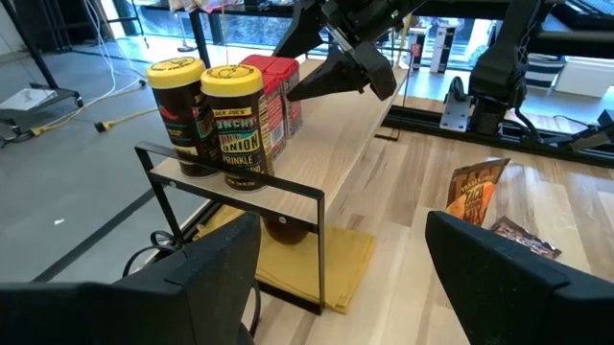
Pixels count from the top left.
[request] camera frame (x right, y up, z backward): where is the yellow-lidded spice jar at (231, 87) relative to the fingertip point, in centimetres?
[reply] (-7.1, 8.7, -12.9)
